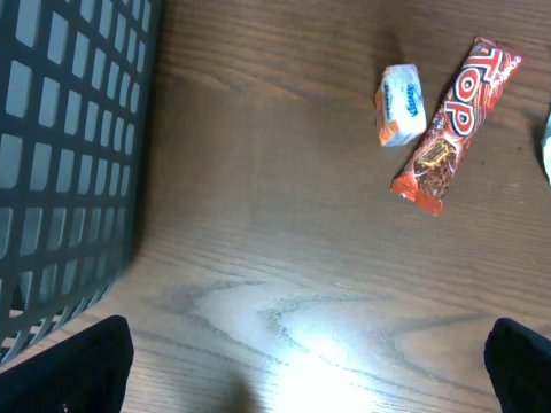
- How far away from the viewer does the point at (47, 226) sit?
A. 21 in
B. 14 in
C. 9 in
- C. 9 in
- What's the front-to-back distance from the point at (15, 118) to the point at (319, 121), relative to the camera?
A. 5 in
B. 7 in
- B. 7 in
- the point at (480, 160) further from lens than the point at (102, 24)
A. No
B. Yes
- B. Yes
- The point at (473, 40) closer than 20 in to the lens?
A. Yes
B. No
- A. Yes
